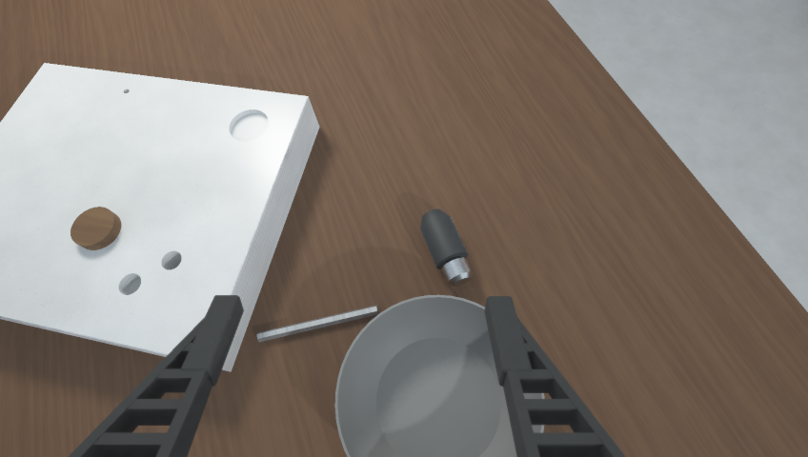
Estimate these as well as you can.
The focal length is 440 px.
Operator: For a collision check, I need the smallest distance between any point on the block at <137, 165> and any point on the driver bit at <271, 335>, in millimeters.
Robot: 9 mm
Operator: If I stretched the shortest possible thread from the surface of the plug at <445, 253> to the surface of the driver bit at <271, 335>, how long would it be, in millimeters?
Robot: 42 mm
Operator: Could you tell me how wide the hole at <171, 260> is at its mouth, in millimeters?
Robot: 11 mm
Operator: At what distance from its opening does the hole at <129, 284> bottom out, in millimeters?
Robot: 9 mm
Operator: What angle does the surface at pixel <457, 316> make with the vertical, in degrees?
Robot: 29°
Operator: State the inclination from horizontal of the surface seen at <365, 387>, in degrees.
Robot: 47°
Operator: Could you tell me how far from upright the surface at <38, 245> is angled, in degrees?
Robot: 90°
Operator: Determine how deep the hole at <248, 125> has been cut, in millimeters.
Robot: 4 mm
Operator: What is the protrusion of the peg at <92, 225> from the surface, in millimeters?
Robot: 7 mm
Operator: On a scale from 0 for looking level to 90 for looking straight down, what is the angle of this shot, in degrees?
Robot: 64°
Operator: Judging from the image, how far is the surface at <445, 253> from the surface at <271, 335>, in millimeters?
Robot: 111 mm
